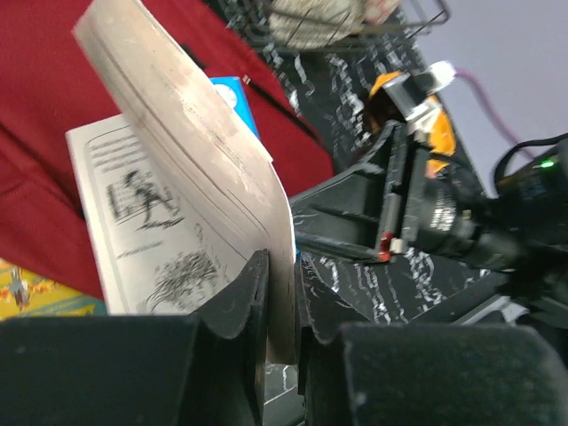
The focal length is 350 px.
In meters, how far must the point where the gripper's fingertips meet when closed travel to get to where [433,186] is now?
0.149

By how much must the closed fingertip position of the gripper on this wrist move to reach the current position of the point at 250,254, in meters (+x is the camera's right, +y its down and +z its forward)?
(-0.013, -0.003, 0.003)

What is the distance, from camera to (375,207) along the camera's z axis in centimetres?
23.8

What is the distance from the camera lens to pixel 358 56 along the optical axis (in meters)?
0.628

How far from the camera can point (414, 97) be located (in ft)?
0.907

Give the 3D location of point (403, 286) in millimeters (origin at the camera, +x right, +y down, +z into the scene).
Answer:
(170, 101, 497)

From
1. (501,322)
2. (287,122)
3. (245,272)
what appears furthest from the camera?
(501,322)

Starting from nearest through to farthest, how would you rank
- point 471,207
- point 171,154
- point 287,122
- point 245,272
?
point 245,272, point 171,154, point 471,207, point 287,122

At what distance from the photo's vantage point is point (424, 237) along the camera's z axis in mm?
248

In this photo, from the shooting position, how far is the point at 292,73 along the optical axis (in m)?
0.530

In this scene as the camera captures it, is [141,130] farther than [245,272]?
Yes

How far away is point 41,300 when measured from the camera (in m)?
0.269

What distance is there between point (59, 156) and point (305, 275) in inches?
10.93

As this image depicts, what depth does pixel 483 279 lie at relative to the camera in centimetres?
59.2

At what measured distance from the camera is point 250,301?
9.1cm

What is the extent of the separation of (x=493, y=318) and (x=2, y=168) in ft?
2.197

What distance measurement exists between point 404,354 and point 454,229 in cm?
24.2

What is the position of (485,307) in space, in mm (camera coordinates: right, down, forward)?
(335, 152, 572)

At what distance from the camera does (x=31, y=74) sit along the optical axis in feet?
1.010

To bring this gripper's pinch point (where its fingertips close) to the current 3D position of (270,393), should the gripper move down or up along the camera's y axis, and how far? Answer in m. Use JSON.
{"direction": "down", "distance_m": 0.166}

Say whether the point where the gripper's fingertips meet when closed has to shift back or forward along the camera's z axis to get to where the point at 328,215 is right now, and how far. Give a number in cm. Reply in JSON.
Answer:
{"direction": "forward", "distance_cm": 8.9}

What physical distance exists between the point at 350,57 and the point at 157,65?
1.770 feet

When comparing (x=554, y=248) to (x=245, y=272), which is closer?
(x=245, y=272)

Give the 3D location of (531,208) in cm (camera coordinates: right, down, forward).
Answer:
(15.6, -0.5, 21.7)

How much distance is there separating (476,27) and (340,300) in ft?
2.627

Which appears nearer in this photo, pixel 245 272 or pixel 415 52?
pixel 245 272

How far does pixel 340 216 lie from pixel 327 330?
174mm
